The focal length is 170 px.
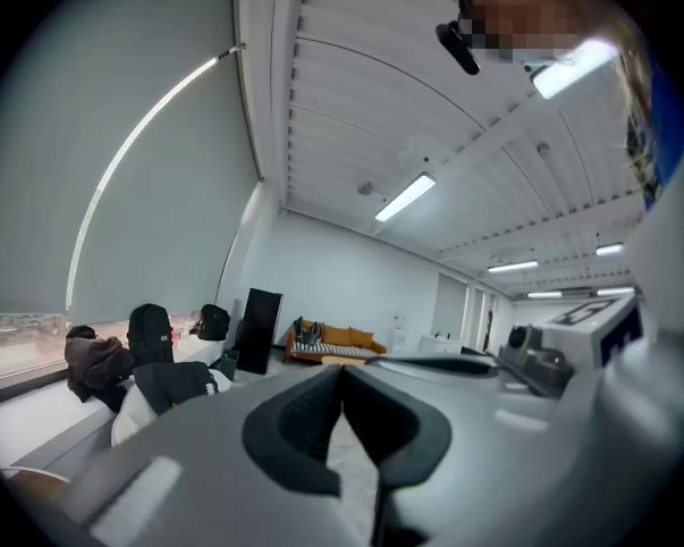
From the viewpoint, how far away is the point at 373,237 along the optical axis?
380.5 cm

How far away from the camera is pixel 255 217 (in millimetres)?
2169

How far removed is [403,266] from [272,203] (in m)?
3.075

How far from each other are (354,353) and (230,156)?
10.201 ft

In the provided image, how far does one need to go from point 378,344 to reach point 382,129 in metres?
3.258

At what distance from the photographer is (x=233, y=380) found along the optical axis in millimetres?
1446

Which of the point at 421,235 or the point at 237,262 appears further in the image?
the point at 421,235

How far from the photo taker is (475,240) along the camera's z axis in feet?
9.917

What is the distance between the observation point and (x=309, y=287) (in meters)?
3.232

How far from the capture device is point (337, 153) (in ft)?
6.531

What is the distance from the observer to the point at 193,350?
113.2cm

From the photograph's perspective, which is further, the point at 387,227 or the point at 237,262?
the point at 387,227

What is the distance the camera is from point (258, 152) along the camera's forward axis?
5.632 feet

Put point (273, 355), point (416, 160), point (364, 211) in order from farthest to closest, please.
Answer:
point (364, 211), point (273, 355), point (416, 160)

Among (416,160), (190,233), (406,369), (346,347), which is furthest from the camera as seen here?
(346,347)

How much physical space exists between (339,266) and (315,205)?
4.494ft

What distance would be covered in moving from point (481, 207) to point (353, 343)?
318.2 centimetres

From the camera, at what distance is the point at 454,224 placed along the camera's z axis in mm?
2788

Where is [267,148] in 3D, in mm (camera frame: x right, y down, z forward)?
(-896, -1531, 1710)

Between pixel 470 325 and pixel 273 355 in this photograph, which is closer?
pixel 273 355

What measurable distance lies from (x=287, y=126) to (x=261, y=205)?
110.5 centimetres

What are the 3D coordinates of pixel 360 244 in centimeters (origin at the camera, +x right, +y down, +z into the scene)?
(39.8, -63.6, 369.4)

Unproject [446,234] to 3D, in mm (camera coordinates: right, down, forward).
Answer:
(2163, -825, 3201)
